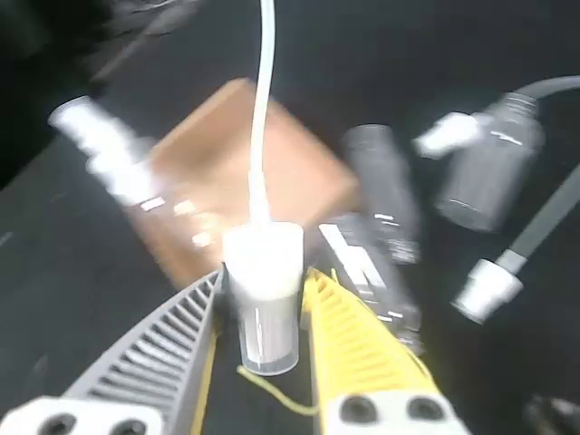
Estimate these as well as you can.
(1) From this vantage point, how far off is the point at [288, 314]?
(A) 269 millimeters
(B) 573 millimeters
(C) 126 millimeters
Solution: (C) 126 millimeters
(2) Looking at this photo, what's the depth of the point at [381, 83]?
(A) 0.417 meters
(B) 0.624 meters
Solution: (A) 0.417 meters
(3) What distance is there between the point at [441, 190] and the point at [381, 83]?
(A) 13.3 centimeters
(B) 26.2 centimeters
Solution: (A) 13.3 centimeters
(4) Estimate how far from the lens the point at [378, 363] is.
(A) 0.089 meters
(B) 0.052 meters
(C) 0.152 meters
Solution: (A) 0.089 meters
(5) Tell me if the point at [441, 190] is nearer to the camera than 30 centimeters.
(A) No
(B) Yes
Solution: (A) No
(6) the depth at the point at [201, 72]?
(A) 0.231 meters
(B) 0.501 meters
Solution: (B) 0.501 meters
